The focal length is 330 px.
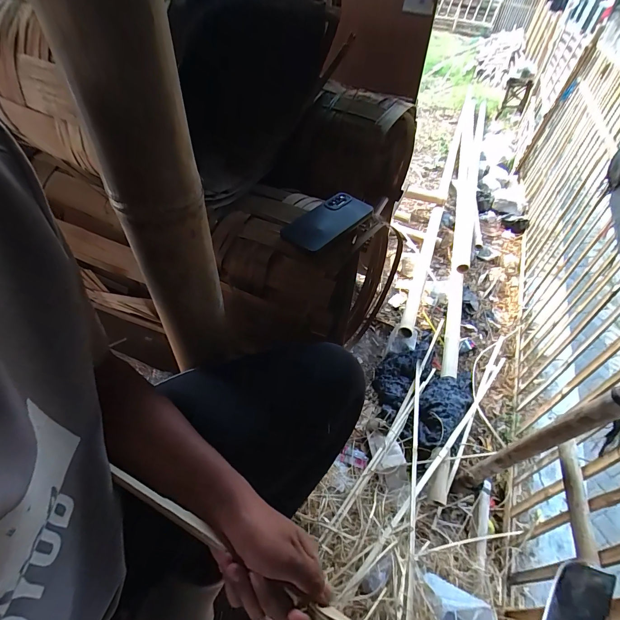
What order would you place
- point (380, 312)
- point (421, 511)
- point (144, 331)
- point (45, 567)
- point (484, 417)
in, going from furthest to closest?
1. point (380, 312)
2. point (484, 417)
3. point (421, 511)
4. point (144, 331)
5. point (45, 567)

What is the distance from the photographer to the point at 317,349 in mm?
522

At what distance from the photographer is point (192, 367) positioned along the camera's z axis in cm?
47.4

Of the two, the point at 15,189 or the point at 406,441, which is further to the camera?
the point at 406,441

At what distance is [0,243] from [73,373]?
12.5 centimetres

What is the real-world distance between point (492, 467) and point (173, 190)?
1158mm

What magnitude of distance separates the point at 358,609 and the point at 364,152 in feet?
3.793

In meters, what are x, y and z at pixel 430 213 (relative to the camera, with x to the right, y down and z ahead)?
(0.906, -0.729, 2.509)

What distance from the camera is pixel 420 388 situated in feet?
4.550

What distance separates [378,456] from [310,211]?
94.8cm

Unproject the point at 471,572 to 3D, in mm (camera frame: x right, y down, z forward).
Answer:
(453, 738, 939)

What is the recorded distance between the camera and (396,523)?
1025 mm

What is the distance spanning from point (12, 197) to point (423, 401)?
4.380 ft

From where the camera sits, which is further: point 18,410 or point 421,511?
point 421,511

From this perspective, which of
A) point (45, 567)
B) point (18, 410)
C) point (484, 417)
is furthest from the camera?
point (484, 417)

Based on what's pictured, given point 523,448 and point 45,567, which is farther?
point 523,448

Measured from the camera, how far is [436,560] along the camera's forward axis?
0.978 m

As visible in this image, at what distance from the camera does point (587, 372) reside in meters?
1.027

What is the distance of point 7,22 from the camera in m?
0.385

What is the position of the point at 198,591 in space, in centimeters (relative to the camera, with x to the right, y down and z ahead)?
(-15.3, 38.7, 45.9)

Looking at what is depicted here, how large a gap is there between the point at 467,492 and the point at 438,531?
20.7cm

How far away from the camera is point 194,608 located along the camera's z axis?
0.457 metres

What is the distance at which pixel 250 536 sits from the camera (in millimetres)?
302
